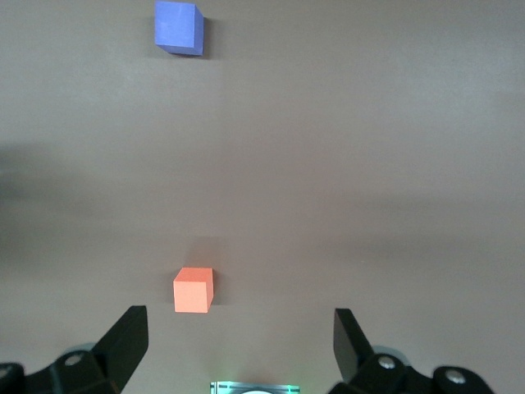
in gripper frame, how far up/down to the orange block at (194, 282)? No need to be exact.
down by 5 inches
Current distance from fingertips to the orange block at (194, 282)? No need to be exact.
approx 17 inches
